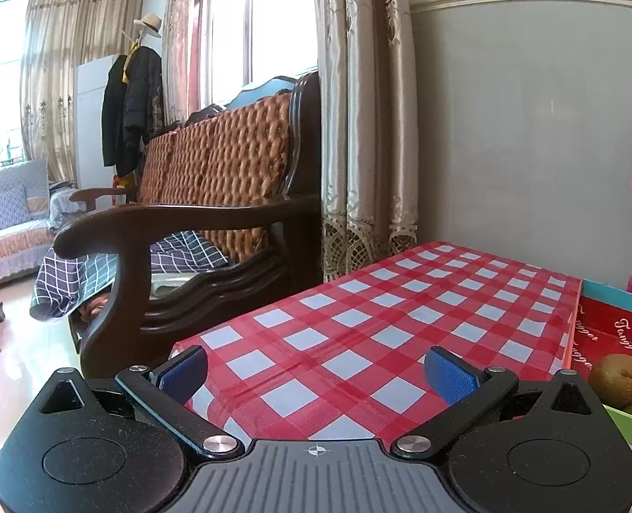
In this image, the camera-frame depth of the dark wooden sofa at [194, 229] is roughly 0.569 metres.
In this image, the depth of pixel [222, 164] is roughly 0.982 metres.
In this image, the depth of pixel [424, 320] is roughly 0.334 metres.
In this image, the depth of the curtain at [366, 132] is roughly 0.596 metres.
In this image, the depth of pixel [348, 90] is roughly 0.593 metres.
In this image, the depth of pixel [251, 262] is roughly 0.759 metres.
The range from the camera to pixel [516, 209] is 0.532 metres.
